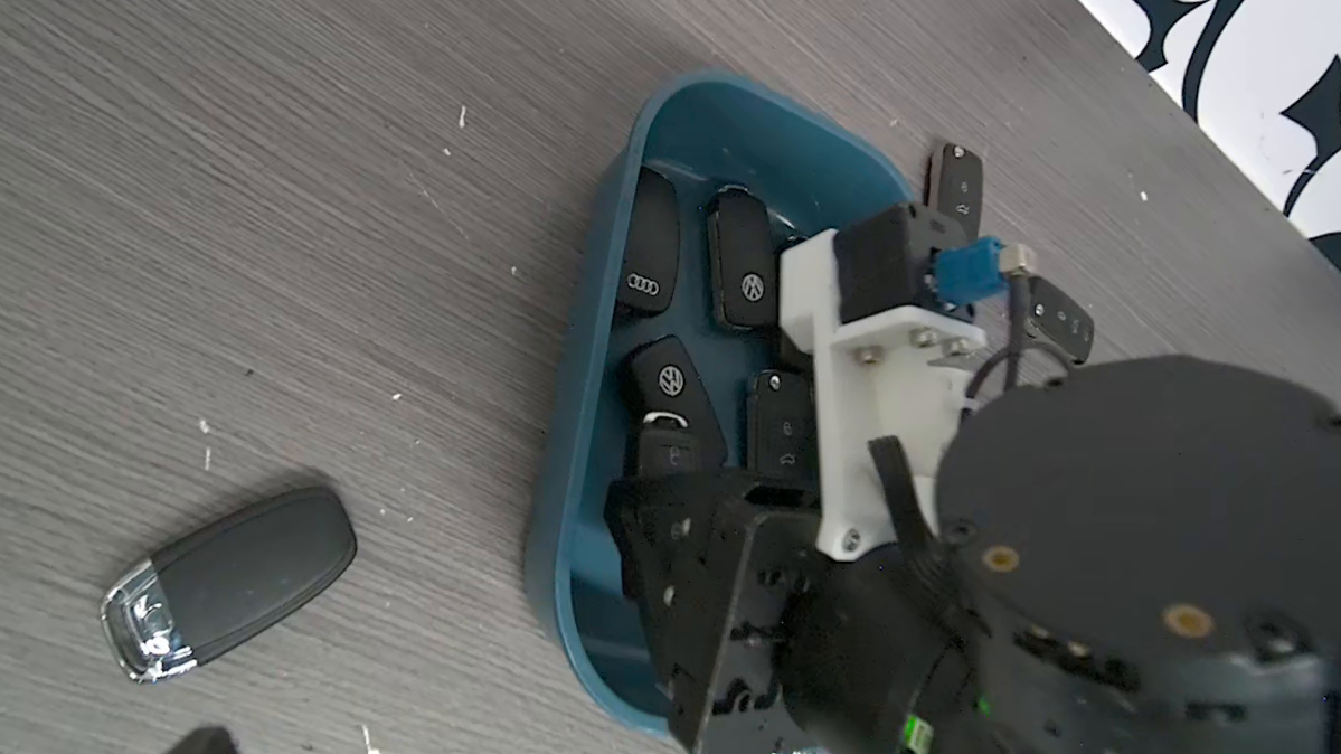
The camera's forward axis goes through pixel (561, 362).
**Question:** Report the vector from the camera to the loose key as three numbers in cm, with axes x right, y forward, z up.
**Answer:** (-11.6, 25.3, -7.5)

